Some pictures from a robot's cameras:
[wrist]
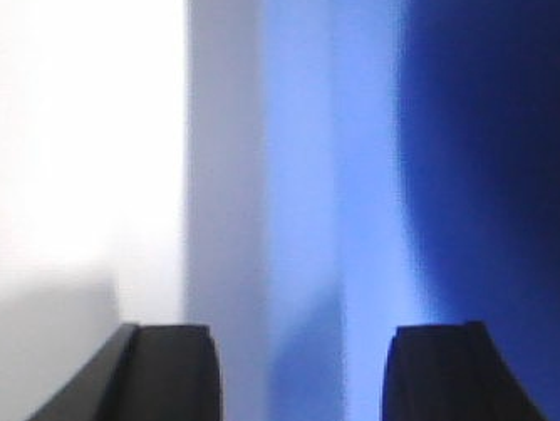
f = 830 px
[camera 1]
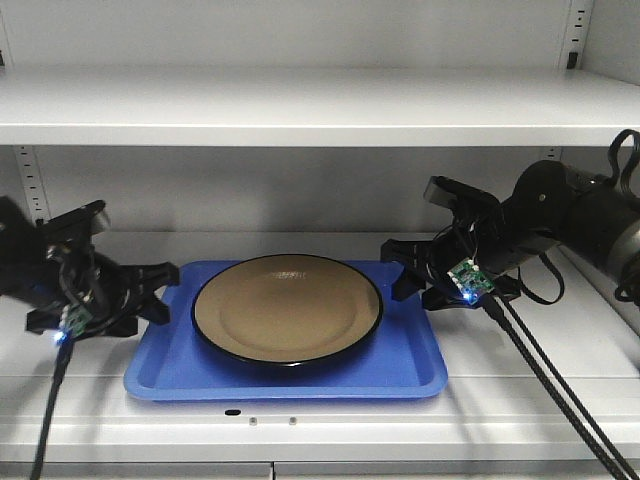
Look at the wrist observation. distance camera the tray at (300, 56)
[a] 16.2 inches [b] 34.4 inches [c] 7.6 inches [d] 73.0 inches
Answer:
c
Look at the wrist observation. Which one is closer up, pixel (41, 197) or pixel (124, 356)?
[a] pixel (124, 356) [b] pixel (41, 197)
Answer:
a
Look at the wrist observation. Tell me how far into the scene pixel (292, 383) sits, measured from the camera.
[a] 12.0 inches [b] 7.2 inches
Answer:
b
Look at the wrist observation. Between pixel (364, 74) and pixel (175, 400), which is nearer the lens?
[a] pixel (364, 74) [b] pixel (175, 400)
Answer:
b
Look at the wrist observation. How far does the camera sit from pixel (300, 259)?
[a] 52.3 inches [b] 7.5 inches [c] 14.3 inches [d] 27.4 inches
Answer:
b
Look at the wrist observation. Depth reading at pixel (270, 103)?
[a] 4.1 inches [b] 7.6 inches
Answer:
b
